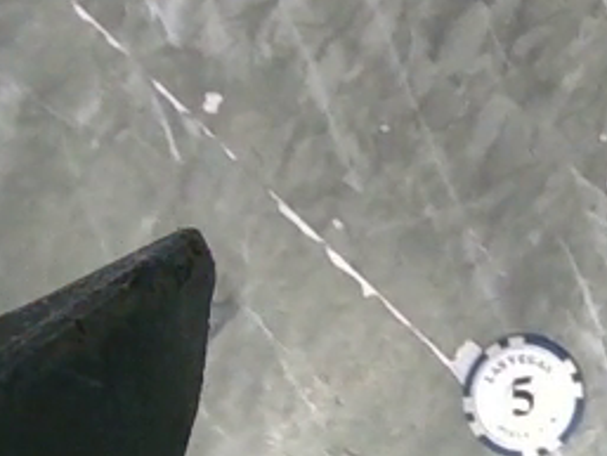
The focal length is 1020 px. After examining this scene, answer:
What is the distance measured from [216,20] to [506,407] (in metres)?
0.168

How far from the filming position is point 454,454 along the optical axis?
0.346 m

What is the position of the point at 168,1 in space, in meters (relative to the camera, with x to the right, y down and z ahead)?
(-0.045, -0.080, 0.376)

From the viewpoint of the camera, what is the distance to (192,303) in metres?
0.149

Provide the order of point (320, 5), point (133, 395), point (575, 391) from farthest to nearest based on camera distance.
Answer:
point (320, 5), point (575, 391), point (133, 395)

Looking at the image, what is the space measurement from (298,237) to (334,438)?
68 mm

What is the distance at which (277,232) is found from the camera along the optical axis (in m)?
0.363

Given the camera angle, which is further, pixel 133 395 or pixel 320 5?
pixel 320 5

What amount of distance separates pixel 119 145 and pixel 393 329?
4.51 inches

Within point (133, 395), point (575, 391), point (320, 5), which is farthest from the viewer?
point (320, 5)

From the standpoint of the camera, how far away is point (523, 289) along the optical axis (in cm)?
34.4

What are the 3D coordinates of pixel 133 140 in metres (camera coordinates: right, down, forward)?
(-0.056, -0.031, 0.376)

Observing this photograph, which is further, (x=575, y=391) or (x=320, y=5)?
(x=320, y=5)

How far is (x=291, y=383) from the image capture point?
0.359 m

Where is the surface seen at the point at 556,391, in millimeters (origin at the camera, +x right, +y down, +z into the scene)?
(84, 55, 337)

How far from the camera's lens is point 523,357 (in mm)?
340

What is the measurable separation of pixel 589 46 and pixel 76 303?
0.864ft

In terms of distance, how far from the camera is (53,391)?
0.366 feet

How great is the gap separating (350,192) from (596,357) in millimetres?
101

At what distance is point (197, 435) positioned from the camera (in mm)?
365

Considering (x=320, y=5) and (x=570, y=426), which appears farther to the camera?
(x=320, y=5)

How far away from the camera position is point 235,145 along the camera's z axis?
14.49 inches
